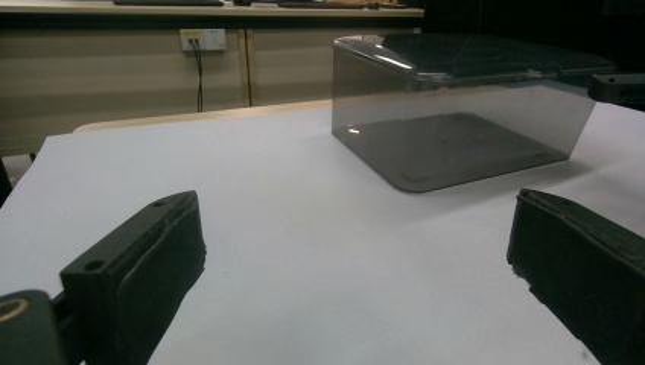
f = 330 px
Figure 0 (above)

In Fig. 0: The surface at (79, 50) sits 1.172 meters from the camera.
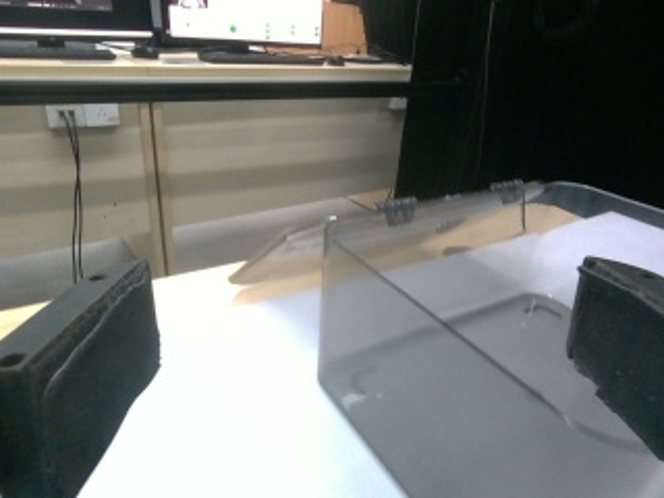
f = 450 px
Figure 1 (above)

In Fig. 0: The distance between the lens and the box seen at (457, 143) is 0.270 meters.
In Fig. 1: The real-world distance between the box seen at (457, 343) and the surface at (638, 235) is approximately 0.232 meters.
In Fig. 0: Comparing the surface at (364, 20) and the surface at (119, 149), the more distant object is the surface at (364, 20).
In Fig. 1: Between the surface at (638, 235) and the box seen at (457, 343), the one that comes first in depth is the box seen at (457, 343).
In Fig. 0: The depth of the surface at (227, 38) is 1.359 meters.
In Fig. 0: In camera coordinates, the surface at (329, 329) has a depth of 0.170 meters.
